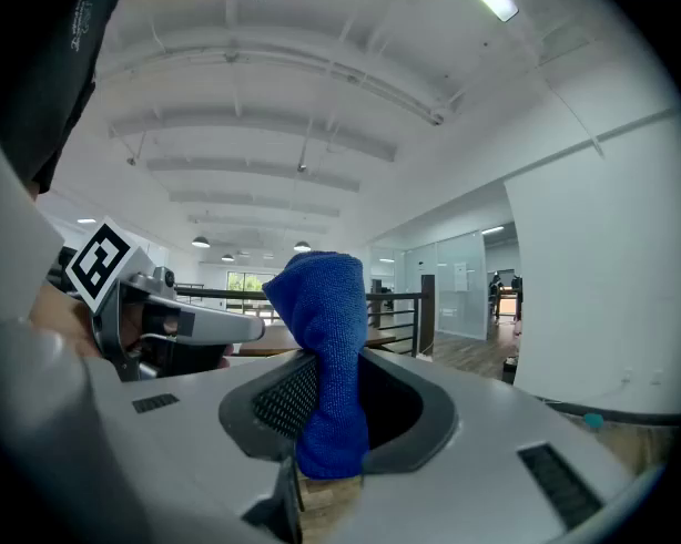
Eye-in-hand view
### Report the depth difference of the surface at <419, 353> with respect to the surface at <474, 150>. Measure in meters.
0.73

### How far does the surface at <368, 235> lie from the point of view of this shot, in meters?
3.65

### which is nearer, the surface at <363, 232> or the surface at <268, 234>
surface at <363, 232>

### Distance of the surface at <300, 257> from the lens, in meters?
0.11

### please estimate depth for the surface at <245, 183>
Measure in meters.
3.65

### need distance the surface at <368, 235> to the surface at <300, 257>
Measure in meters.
3.68

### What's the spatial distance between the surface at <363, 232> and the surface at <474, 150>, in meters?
2.75

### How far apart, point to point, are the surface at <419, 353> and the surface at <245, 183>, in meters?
5.14

